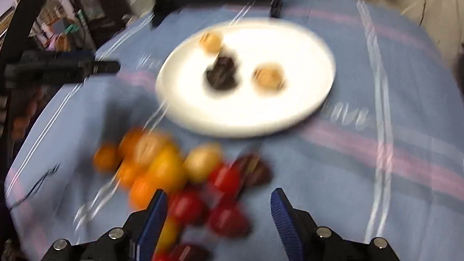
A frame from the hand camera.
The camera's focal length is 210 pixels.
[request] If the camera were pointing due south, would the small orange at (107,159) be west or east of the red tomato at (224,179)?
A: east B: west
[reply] A
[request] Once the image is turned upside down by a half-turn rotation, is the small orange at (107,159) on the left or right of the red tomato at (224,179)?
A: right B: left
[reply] A
